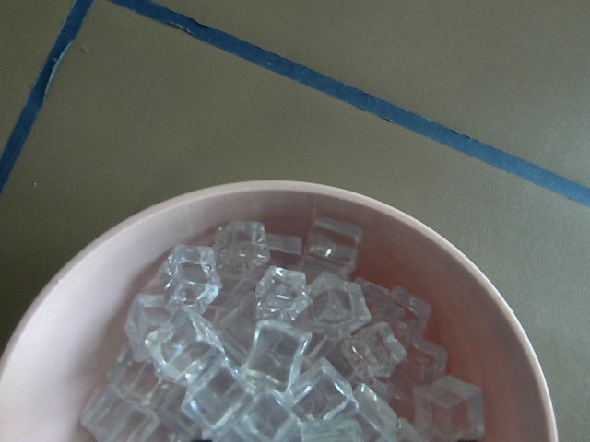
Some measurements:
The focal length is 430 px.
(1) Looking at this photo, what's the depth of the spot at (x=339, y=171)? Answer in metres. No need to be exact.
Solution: In camera coordinates, the spot at (x=339, y=171) has a depth of 0.25 m.
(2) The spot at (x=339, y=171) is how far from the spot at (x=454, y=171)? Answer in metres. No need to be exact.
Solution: Measured point to point, the spot at (x=454, y=171) and the spot at (x=339, y=171) are 0.07 m apart.
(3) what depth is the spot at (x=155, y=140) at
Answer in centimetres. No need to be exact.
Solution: From the viewpoint of this photo, the spot at (x=155, y=140) is 25 cm away.
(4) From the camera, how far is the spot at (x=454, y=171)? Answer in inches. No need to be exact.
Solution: The spot at (x=454, y=171) sits 10 in from the camera.
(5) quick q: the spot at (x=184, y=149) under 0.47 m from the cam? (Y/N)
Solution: Y
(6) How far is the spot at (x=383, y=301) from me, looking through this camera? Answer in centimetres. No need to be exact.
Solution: In this image, the depth of the spot at (x=383, y=301) is roughly 20 cm.
